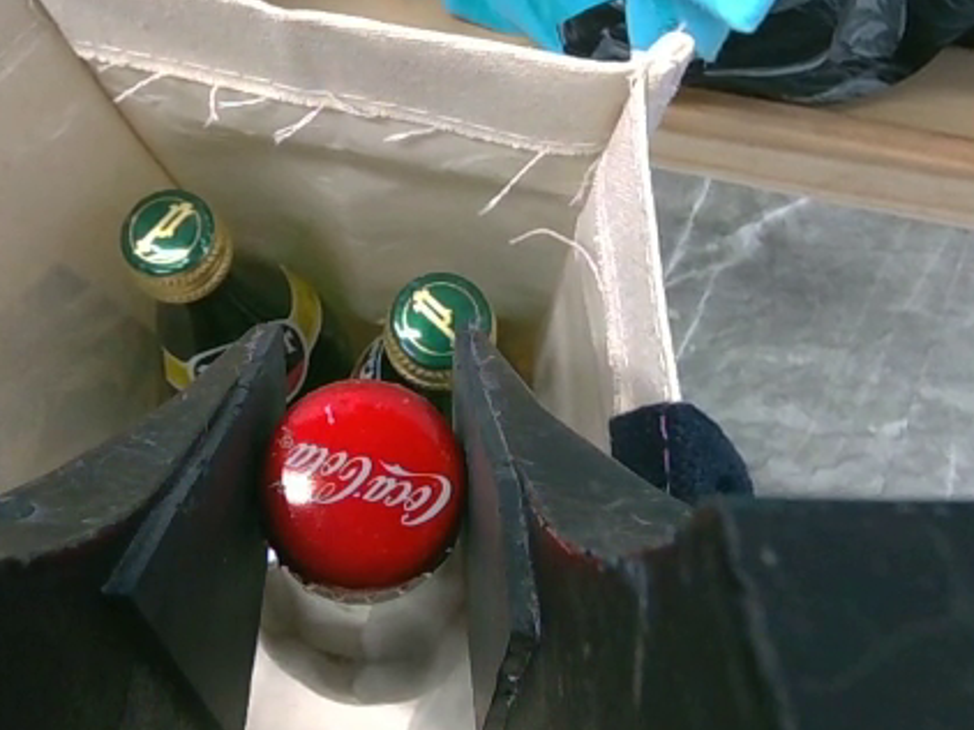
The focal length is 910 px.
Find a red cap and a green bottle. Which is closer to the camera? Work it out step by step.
Red cap: pixel (363, 474), depth ≈ 11.1 cm
Green bottle: pixel (213, 292), depth ≈ 24.9 cm
Depths: 11.1 < 24.9
Answer: red cap
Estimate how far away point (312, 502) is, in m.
0.111
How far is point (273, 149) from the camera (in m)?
0.224
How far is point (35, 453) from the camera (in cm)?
26.6
